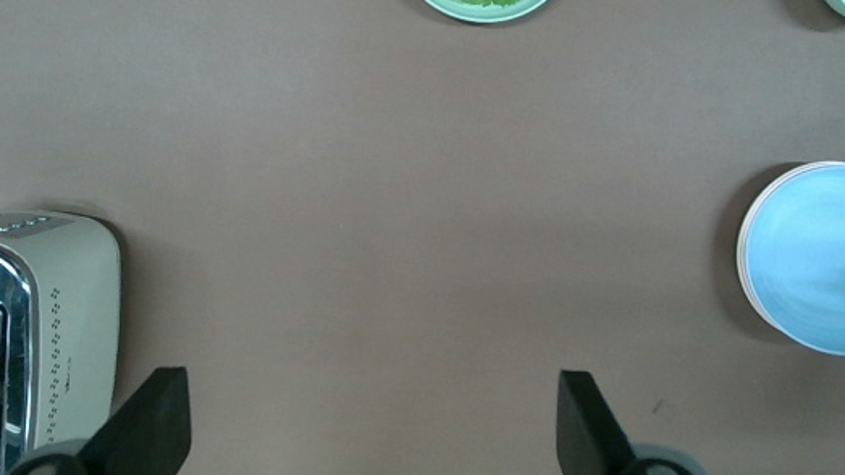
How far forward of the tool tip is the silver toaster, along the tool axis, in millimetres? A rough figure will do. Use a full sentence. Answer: The axial distance from the jaws to the silver toaster is 330 mm.
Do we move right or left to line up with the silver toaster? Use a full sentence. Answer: Horizontally, the silver toaster is offset from the gripper to the left.
